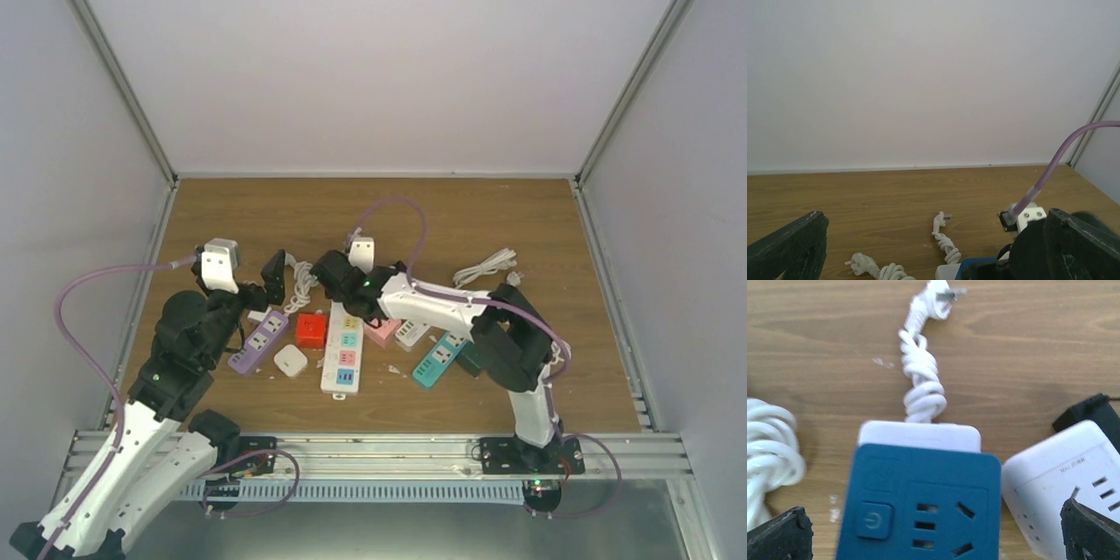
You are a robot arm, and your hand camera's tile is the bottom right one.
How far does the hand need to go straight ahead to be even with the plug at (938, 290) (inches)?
6.9 inches
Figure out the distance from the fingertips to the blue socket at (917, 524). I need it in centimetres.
0.9 centimetres
